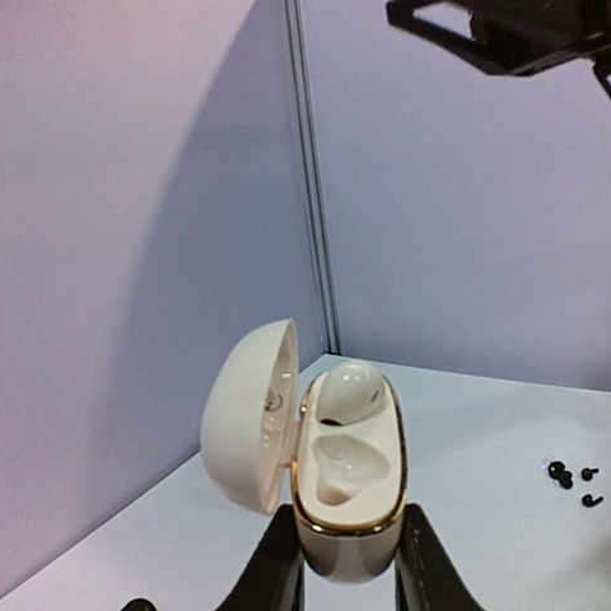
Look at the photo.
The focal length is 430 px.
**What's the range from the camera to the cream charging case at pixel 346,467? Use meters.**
~0.08 m.

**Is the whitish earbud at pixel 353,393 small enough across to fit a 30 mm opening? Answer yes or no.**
Yes.

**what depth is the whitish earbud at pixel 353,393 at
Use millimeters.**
~93 mm.

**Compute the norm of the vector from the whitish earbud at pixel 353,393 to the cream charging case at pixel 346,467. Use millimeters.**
~17 mm.

